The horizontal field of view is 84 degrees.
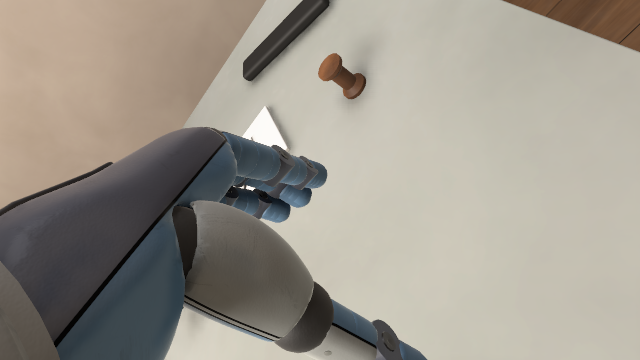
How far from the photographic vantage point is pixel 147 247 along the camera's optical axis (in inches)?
2.56

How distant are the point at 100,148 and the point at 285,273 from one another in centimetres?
219.7

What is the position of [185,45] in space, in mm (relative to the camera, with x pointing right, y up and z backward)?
(-662, 662, -1763)

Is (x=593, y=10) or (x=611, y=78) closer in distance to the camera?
(x=611, y=78)

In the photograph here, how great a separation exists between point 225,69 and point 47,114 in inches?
56.22

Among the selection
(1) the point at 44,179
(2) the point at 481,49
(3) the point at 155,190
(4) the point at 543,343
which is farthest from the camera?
(1) the point at 44,179

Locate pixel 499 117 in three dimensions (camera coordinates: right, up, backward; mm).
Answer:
(159, 55, -317)

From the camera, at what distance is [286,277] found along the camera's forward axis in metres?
0.085

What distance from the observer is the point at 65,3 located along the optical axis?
1493mm

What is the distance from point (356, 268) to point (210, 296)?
1.018 ft

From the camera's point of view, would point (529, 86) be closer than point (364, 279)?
Yes

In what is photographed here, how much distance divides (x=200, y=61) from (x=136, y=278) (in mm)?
1970

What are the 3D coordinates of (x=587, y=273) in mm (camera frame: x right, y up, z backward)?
(178, -62, -238)

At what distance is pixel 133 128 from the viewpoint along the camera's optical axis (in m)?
1.928

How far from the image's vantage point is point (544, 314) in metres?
0.247

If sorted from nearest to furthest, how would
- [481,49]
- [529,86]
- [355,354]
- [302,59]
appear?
[355,354] < [529,86] < [481,49] < [302,59]

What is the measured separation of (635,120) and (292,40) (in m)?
0.510

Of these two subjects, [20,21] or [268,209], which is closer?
[268,209]

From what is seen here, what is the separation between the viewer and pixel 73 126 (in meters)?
1.811

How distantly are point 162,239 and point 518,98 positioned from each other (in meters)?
0.326

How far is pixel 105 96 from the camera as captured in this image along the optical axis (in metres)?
1.777

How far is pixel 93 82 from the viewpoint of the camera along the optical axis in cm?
171.8

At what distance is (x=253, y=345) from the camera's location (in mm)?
447
